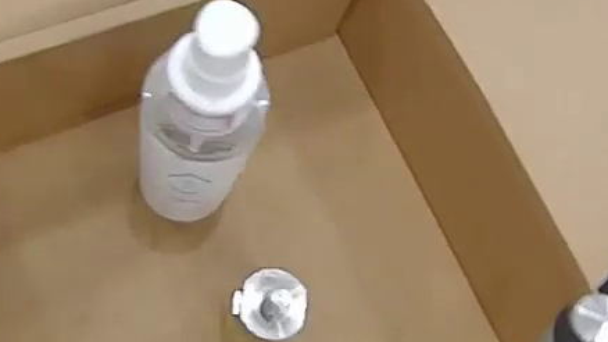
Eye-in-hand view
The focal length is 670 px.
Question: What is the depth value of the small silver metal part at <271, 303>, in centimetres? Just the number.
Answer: 23.5

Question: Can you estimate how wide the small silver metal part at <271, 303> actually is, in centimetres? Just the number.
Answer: 2.7

